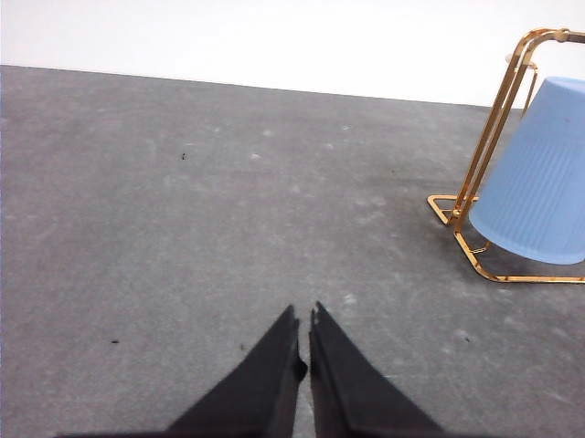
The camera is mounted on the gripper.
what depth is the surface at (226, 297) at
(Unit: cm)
28.1 cm.
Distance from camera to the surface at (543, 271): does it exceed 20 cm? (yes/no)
Yes.
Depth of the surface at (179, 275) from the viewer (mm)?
294 mm.
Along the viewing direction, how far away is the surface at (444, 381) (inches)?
9.6 in.
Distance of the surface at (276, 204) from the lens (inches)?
15.3 in.
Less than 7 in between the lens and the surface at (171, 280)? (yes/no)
No.
